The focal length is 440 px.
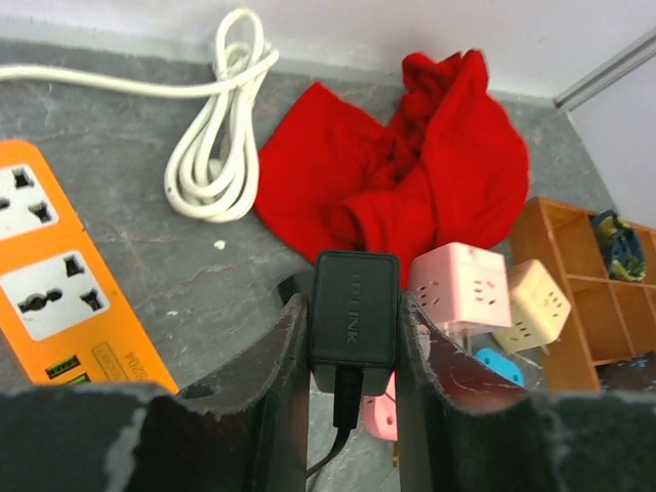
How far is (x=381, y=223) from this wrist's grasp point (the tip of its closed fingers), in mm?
167

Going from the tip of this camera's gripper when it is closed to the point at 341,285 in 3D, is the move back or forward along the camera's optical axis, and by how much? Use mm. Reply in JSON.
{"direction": "back", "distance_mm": 19}

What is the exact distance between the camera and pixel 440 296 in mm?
319

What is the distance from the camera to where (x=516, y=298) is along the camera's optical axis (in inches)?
14.02

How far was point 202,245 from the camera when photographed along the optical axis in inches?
11.45

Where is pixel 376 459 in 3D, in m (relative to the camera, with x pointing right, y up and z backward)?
(0.033, -0.143, -0.294)

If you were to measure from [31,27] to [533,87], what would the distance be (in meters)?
0.62

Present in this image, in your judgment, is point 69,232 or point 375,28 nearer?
point 69,232

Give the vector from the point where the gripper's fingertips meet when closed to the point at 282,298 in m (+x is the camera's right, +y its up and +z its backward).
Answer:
(-0.039, -0.016, -0.153)

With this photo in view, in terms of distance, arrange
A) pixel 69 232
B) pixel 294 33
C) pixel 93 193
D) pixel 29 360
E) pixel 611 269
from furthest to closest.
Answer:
pixel 611 269 → pixel 294 33 → pixel 93 193 → pixel 69 232 → pixel 29 360

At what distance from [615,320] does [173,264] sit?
432 millimetres

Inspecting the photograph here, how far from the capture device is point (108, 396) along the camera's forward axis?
0.04 metres

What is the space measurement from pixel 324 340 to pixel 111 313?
0.467 ft

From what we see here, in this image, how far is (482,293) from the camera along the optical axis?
32.0 cm

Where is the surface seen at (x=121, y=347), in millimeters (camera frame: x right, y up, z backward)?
(-98, -48, -216)

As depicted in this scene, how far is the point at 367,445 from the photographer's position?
294 millimetres

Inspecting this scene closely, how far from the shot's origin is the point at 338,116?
0.38 meters

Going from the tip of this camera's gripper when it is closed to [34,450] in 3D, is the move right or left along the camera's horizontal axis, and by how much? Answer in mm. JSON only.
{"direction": "left", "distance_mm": 30}

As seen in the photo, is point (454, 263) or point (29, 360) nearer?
point (29, 360)

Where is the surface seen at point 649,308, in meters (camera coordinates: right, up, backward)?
(0.372, -0.072, -0.484)

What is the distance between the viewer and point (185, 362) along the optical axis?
0.26 meters

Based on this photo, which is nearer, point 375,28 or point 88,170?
point 88,170

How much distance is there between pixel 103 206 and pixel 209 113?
9.0 cm

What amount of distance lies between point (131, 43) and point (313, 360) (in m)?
0.31

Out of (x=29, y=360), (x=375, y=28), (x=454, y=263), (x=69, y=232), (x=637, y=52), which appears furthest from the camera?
(x=637, y=52)

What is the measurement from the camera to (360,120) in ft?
1.27

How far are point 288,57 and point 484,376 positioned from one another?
387mm
